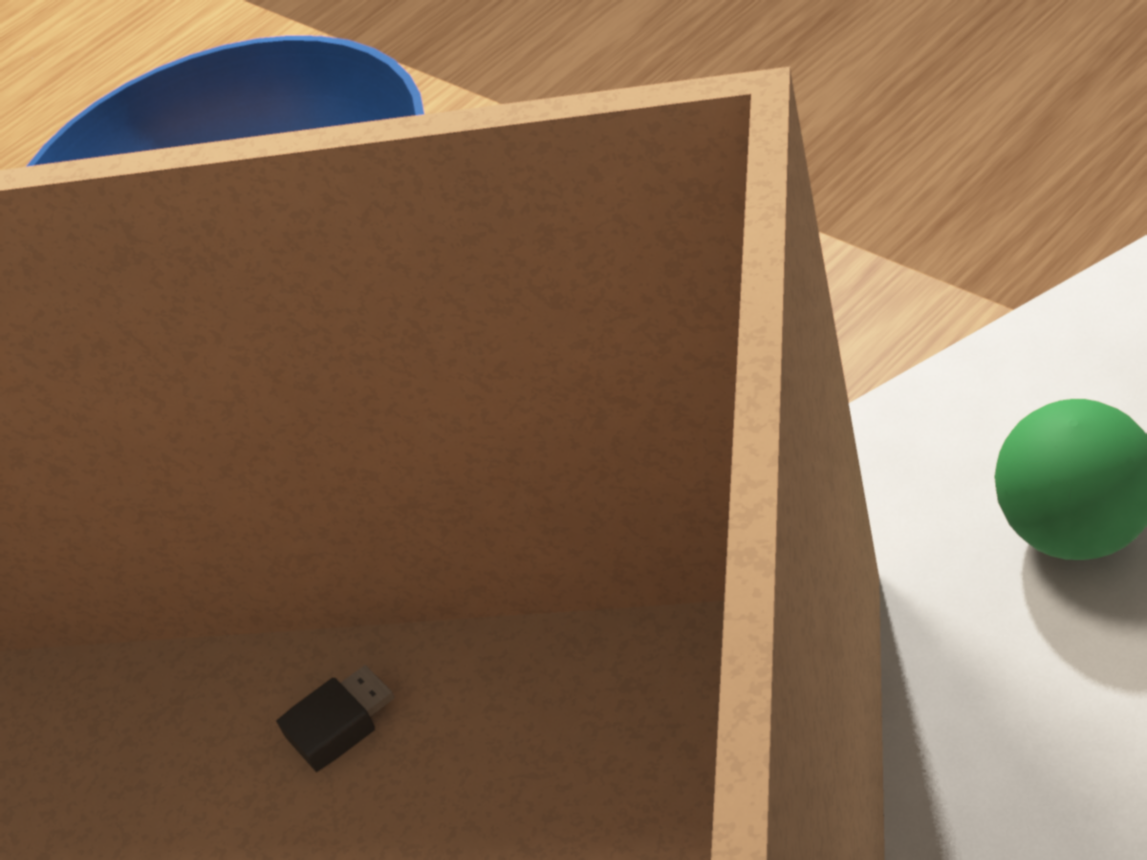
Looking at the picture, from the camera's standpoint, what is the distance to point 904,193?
1581 mm

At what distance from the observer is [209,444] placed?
50.5 centimetres

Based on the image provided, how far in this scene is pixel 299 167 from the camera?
0.435 meters

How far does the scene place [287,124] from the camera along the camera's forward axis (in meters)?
0.709

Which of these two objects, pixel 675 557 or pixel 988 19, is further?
pixel 988 19

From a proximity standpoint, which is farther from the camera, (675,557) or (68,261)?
(675,557)

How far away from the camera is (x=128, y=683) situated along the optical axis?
560mm

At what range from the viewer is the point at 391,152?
0.429 m

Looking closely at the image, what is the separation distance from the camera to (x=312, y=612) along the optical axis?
553 millimetres

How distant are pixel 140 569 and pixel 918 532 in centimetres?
22.0

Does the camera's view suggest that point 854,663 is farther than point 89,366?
No

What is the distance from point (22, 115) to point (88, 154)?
0.134m

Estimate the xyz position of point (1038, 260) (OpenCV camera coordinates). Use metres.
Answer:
(0.360, -0.131, 1.489)

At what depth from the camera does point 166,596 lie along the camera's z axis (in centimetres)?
55.4

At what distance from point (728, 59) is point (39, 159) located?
1170 mm

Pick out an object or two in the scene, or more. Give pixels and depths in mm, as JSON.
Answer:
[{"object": "plug", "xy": [335, 717], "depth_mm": 521}]

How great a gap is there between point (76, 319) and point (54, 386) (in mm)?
26

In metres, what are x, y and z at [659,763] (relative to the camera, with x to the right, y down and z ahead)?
(0.022, 0.086, 0.498)
